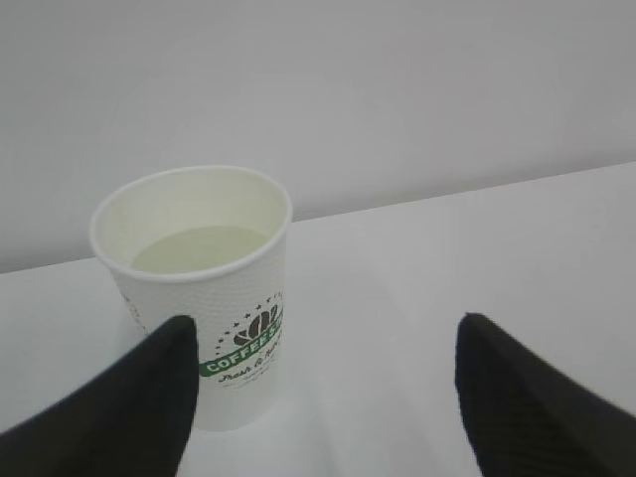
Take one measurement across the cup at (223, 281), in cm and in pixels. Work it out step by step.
True span ~ 12.0 cm
Edge pixels: (160, 173), (277, 372)
Span in the image = sqrt((277 - 160)**2 + (372 - 173)**2) = 231 px
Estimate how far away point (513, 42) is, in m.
0.391
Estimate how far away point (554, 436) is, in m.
0.073
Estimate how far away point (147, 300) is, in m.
0.189
